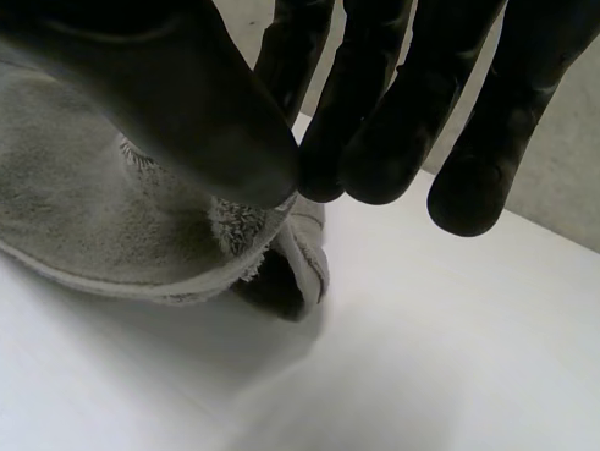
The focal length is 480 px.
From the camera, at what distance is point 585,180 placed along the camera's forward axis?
0.603m

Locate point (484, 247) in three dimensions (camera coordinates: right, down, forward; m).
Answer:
(0.209, 0.025, 0.539)

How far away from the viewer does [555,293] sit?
485 millimetres

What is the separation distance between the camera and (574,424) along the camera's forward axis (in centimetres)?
32.5

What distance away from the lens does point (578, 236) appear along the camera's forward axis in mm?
623

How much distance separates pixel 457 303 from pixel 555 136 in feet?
1.057

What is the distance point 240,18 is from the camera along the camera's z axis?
79.7cm

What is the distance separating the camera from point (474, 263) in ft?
1.628

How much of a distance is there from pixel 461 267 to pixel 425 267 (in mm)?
46

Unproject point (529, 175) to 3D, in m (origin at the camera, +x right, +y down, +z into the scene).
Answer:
(0.307, -0.067, 0.636)

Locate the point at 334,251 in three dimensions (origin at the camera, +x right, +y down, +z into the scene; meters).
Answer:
(0.031, 0.024, 0.441)

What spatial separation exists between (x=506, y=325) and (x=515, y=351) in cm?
3.4

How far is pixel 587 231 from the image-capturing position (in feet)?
2.026

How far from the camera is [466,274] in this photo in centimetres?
47.3

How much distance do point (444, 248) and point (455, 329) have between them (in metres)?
0.140

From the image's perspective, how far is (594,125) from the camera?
582 mm
